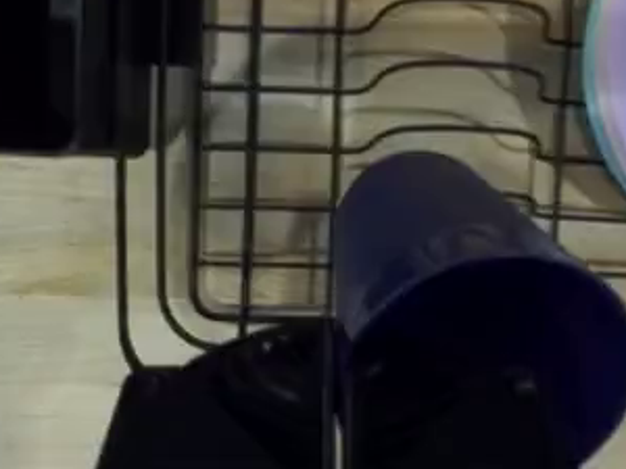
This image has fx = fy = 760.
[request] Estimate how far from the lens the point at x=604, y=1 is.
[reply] Roughly 318 mm
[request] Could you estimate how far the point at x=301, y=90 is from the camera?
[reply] Roughly 370 mm
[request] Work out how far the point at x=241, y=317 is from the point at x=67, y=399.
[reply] Roughly 96 mm
